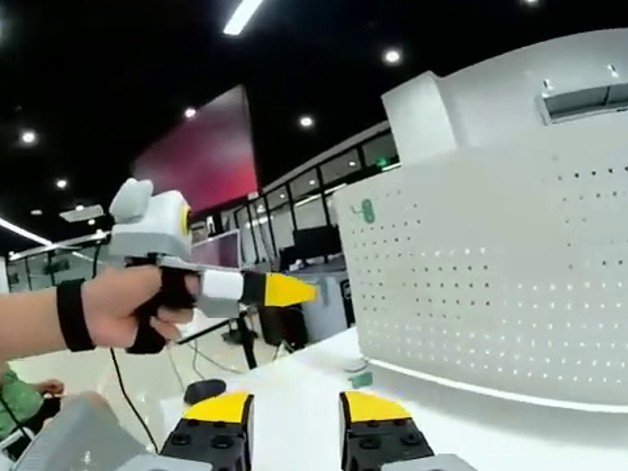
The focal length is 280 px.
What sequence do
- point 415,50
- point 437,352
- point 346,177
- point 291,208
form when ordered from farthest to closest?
1. point 291,208
2. point 346,177
3. point 415,50
4. point 437,352

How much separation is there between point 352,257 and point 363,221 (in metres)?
0.080

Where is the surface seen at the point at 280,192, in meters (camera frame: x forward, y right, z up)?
(5.433, -0.653, 0.850)

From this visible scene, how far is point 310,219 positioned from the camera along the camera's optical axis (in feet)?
16.456

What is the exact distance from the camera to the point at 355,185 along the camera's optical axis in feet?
1.685

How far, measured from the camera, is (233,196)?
72.4cm

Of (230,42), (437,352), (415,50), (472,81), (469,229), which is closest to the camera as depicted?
(469,229)

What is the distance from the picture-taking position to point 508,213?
11.58 inches

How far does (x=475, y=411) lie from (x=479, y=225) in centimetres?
26.7

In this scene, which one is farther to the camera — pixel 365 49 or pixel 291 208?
pixel 291 208

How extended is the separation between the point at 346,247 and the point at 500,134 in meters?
2.557

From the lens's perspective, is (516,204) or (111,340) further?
(516,204)

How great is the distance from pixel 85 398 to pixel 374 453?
35.3cm

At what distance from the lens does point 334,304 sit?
94.81 inches

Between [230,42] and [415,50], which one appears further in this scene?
[415,50]

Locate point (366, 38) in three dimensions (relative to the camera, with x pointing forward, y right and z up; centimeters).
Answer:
(223.2, 55.8, 199.6)

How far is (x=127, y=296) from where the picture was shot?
176mm

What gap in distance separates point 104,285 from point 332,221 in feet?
14.944

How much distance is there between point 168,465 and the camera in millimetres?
44

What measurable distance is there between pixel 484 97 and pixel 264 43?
86.21 inches

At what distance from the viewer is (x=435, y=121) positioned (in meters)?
2.416

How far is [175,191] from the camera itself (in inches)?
8.80

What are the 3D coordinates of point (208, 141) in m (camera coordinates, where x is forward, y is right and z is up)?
(0.752, -0.308, 0.286)
